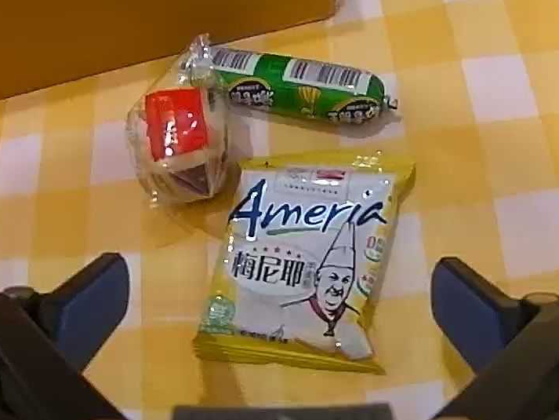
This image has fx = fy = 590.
**Question:** Measuring horizontal pixel position from the image's left edge, is the green sausage stick seen at (303, 88) farther from that edge than the red label seen at (178, 143)?
**Answer:** yes

**Question:** If the red label seen at (178, 143) started tipping sideways toward the green sausage stick seen at (303, 88), which side of the red label seen at (178, 143), left or right as the camera sees it, would need a brace?
**Answer:** right

